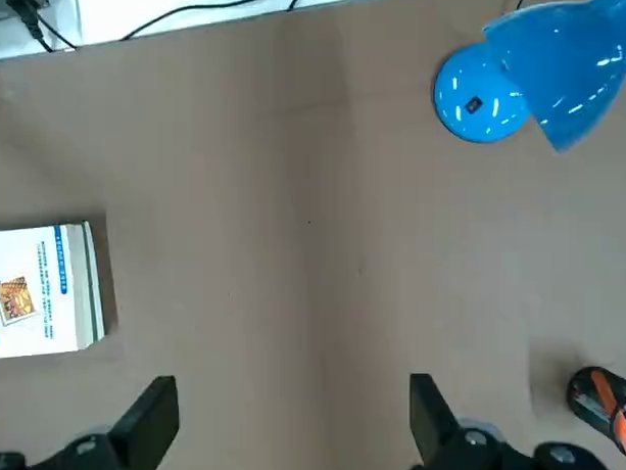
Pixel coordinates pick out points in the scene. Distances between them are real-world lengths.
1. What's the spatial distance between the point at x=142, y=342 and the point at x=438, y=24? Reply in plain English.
Taking depth into account, the point at x=142, y=342 and the point at x=438, y=24 are 62.9 cm apart.
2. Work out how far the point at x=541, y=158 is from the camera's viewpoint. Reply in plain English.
From where the picture was taken, the point at x=541, y=158 is about 56.3 cm away.
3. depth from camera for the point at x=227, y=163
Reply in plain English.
The distance from the camera to the point at x=227, y=163 is 57.1 cm.
